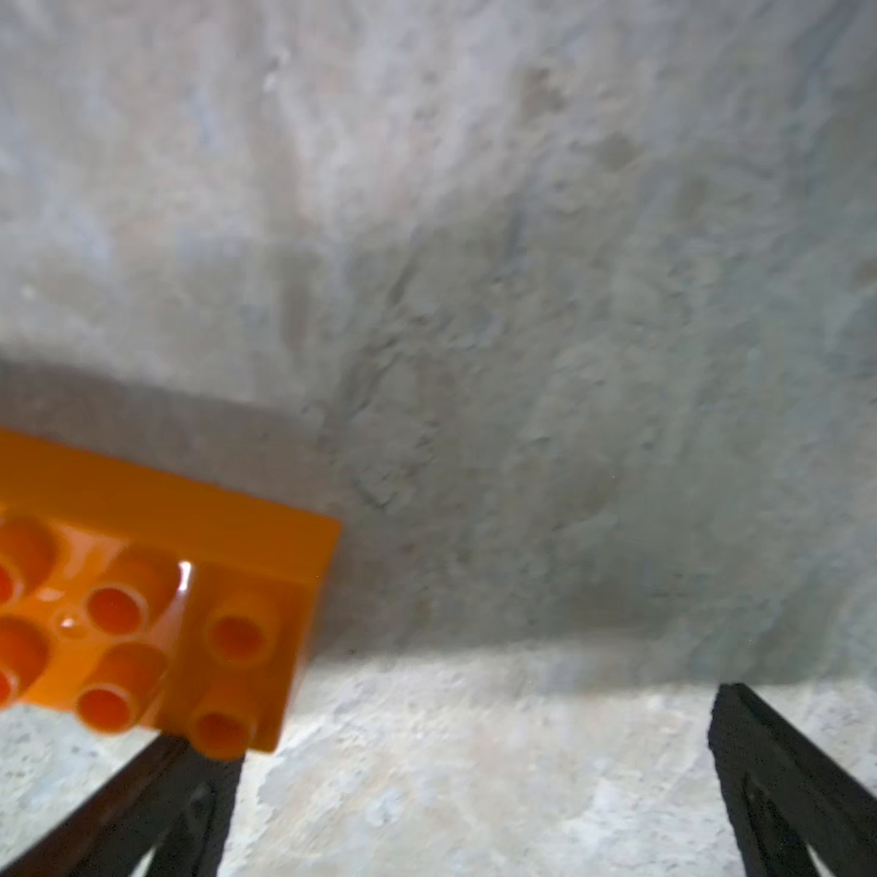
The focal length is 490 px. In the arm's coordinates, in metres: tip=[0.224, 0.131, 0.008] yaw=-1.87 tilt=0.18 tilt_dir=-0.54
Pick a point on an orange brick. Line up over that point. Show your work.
Orange brick: pixel (55, 576)
Where the gripper would land: (470, 679)
Gap right in the picture ≈ -0.060 m
Gap up in the picture ≈ 0.037 m
Picture right, in the arm's axes = (cos(yaw), sin(yaw)) = (cos(-1.87), sin(-1.87)) = (-0.295, -0.956)
Picture up, in the arm's axes = (-sin(yaw), cos(yaw)) = (0.956, -0.295)
Move = gap right × picture right + gap up × picture up = -0.060 × (-0.295, -0.956) + 0.037 × (0.956, -0.295) = (0.053, 0.046) m
Goal = tip + move = (0.224, 0.131) + (0.053, 0.046) = (0.277, 0.177) m
Length of the move = √(0.053² + 0.046²) = 0.070 m
Already lined up (within 0.02 m)? 0.070 ≥ 0.02, so no
